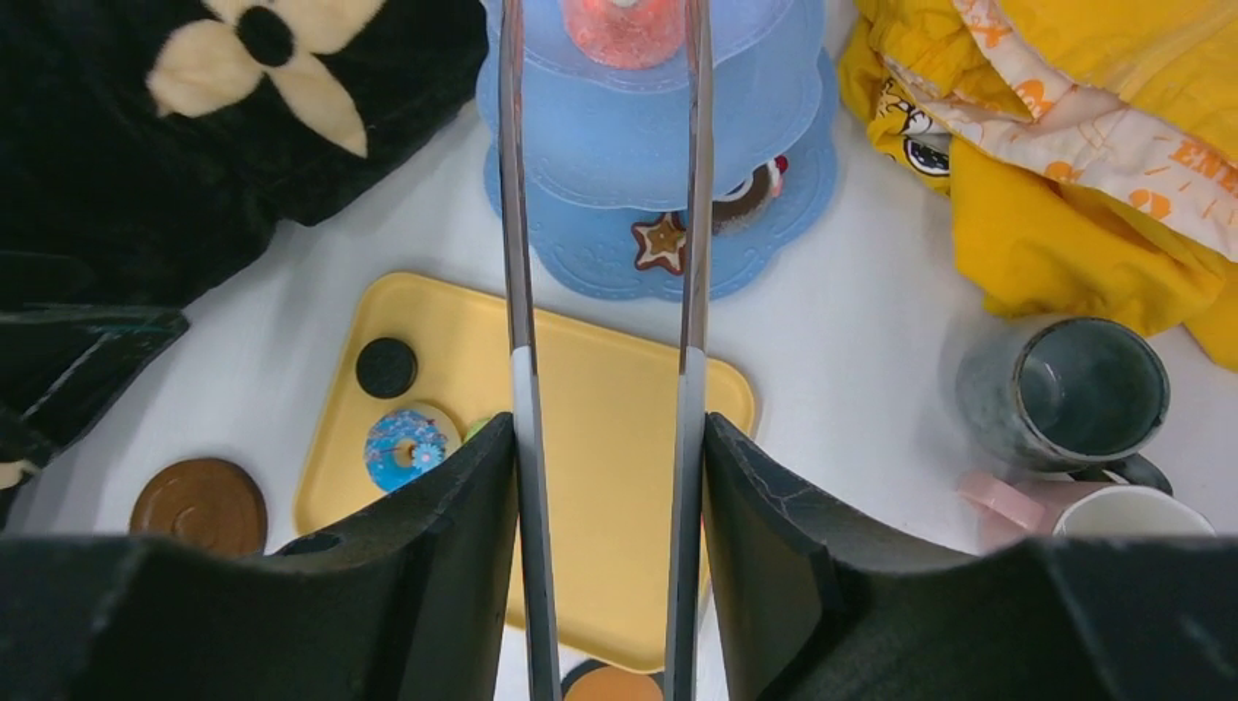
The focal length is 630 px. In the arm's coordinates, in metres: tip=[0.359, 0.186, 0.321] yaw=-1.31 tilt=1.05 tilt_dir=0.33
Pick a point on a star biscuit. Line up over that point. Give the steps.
Star biscuit: at (657, 241)
Going straight down, the gripper lands at: (666, 442)
Gap right in the image ≈ -0.004 m
Gap up in the image ≈ 0.142 m
Image right, in the arm's axes = (cos(yaw), sin(yaw)) = (cos(-1.31), sin(-1.31)) = (0.258, -0.966)
Image up, in the arm's axes = (-sin(yaw), cos(yaw)) = (0.966, 0.258)
Move = gap right × image right + gap up × image up = -0.004 × (0.258, -0.966) + 0.142 × (0.966, 0.258) = (0.136, 0.040) m
Target = tip + move = (0.359, 0.186) + (0.136, 0.040) = (0.495, 0.226) m
Distance to move = √(0.136² + 0.040²) = 0.142 m
Lined up before moving (within 0.02 m)? 0.142 ≥ 0.02, so no
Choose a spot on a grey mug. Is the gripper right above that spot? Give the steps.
Grey mug: at (1065, 387)
Going straight down, the gripper lands at: (666, 442)
Gap right in the image ≈ 0.262 m
Gap up in the image ≈ 0.035 m
Image right, in the arm's axes = (cos(yaw), sin(yaw)) = (cos(-1.31), sin(-1.31)) = (0.258, -0.966)
Image up, in the arm's axes = (-sin(yaw), cos(yaw)) = (0.966, 0.258)
Move = gap right × image right + gap up × image up = 0.262 × (0.258, -0.966) + 0.035 × (0.966, 0.258) = (0.101, -0.244) m
Target = tip + move = (0.359, 0.186) + (0.101, -0.244) = (0.460, -0.058) m
Distance to move = √(0.101² + (-0.244)²) = 0.264 m
Lined up (within 0.02 m)? 0.264 ≥ 0.02, so no
